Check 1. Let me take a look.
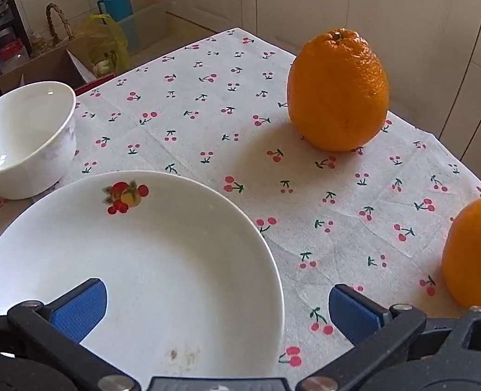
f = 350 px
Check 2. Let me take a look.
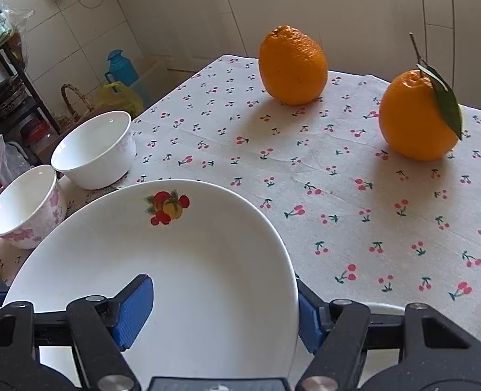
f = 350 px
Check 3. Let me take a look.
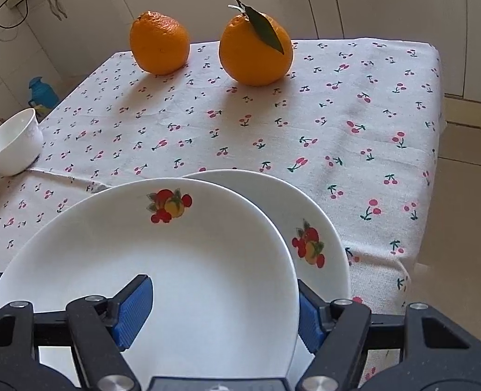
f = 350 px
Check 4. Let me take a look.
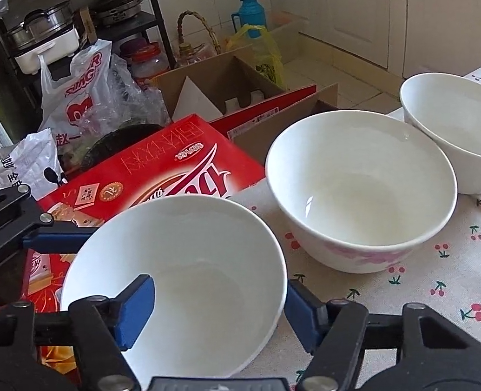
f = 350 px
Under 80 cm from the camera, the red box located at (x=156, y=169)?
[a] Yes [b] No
a

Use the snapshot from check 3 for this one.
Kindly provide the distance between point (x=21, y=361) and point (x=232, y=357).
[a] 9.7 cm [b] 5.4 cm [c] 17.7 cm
a

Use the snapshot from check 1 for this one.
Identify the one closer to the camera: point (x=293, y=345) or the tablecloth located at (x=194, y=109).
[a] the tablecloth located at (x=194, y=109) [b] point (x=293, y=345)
b

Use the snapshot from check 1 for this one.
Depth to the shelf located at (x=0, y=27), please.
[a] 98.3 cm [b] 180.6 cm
a

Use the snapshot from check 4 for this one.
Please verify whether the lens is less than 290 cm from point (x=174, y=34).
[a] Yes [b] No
a

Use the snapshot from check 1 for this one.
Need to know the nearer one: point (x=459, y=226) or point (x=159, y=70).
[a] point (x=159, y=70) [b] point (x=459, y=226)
b

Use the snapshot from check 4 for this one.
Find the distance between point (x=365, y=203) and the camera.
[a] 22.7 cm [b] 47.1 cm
a

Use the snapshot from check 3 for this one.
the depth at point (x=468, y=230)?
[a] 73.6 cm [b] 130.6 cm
a

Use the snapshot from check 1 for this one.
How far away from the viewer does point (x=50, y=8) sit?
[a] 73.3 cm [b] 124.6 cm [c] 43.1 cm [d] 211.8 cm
b

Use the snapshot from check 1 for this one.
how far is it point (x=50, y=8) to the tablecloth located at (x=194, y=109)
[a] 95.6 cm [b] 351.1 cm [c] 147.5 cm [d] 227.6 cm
c

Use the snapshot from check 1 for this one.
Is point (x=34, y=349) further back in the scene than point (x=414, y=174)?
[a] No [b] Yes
a

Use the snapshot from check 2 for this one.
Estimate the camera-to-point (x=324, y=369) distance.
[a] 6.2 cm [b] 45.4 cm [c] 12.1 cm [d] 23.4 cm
a

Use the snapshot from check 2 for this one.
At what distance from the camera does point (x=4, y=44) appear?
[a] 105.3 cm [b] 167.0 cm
a

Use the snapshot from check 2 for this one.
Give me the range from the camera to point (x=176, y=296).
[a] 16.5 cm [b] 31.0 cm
a

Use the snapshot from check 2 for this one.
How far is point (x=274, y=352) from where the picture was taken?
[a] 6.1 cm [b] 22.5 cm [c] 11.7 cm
c

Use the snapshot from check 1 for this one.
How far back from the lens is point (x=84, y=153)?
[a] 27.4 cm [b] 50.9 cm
a

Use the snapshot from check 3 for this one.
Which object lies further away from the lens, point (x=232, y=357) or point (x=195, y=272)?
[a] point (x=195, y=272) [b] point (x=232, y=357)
a

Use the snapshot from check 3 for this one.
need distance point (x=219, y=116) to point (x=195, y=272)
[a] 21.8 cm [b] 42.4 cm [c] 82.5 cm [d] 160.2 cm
a

